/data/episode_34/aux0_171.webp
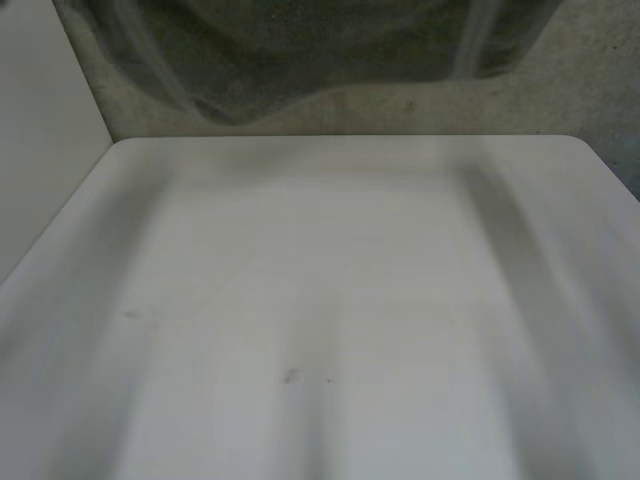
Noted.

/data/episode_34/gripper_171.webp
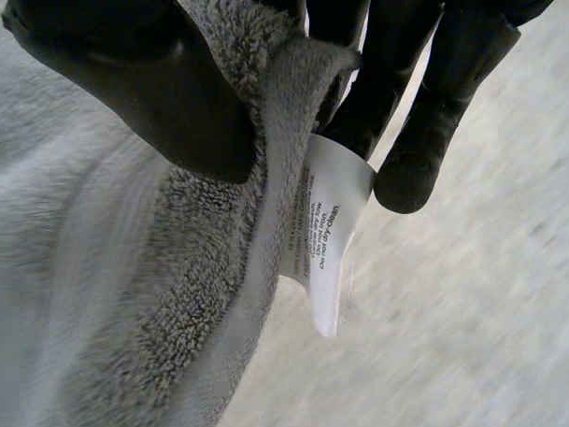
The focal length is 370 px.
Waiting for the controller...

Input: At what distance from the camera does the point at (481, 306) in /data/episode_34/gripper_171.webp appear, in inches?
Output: 19.5
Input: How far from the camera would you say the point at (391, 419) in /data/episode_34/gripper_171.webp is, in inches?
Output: 18.3
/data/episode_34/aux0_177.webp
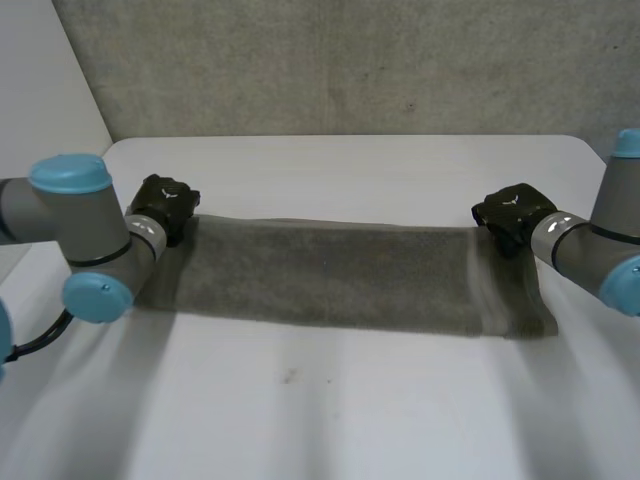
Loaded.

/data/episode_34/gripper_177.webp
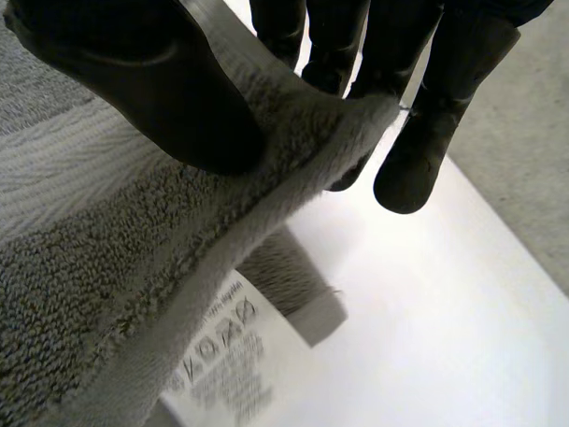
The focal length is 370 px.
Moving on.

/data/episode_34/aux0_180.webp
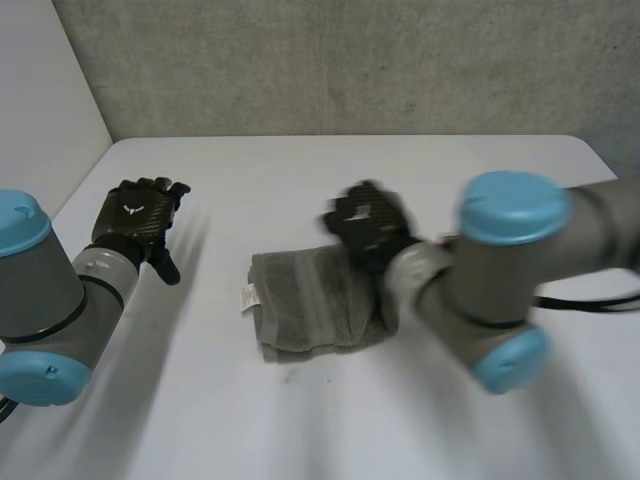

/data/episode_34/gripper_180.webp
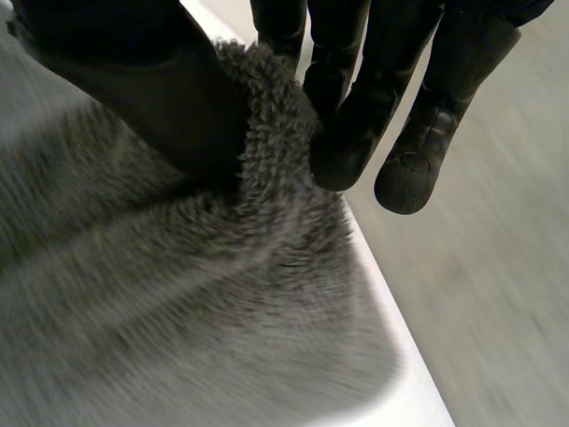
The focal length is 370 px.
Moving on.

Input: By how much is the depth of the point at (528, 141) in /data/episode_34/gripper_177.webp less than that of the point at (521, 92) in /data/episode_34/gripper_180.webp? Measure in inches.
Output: 3.4
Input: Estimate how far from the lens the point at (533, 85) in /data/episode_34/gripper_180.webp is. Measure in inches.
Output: 21.7
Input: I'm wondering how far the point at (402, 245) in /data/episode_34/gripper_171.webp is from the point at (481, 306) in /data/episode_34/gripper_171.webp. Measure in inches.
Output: 5.2
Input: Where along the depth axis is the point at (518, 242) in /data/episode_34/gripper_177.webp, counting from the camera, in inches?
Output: 19.4
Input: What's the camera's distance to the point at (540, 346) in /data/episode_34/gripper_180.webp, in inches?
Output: 19.3
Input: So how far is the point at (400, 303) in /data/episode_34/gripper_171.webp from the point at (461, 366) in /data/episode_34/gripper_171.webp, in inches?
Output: 4.4
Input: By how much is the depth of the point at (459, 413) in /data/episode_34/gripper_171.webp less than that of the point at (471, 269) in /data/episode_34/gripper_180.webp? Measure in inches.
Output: 3.7
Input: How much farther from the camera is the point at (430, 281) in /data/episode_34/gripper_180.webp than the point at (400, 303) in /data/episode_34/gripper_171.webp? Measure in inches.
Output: 3.6
